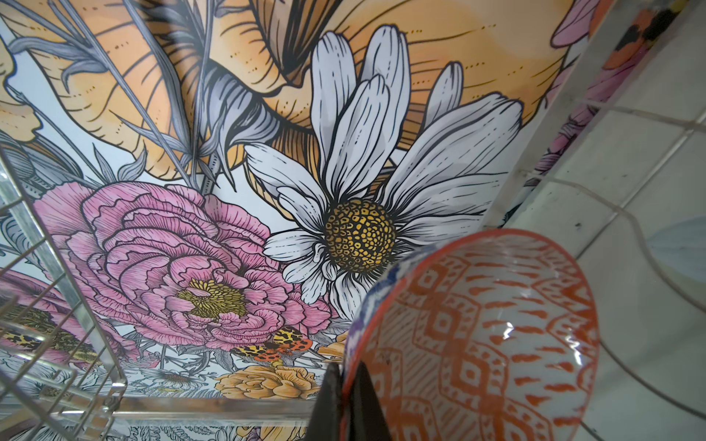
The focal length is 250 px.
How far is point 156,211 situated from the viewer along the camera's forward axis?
23.8 cm

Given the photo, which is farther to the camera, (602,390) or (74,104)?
(74,104)

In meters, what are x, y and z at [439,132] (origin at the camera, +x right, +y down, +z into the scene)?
(0.073, -0.074, 0.192)

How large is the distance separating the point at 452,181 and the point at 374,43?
124 millimetres

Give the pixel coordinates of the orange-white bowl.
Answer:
(477, 324)

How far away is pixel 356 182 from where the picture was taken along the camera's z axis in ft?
0.724

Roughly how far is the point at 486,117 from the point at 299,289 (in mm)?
267

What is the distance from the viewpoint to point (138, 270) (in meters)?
0.296

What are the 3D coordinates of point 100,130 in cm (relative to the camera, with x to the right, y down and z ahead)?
(-18.5, -7.4, 18.6)

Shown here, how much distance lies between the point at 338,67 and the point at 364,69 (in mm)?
17

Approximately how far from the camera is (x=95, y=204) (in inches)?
9.12

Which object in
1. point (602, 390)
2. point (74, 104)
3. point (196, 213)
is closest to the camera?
point (602, 390)

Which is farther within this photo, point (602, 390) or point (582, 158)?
point (582, 158)

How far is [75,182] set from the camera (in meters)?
0.216

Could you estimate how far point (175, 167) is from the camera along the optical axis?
0.207m

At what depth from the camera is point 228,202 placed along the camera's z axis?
0.759ft

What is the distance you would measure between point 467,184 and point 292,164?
0.518 feet

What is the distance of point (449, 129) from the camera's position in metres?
0.191
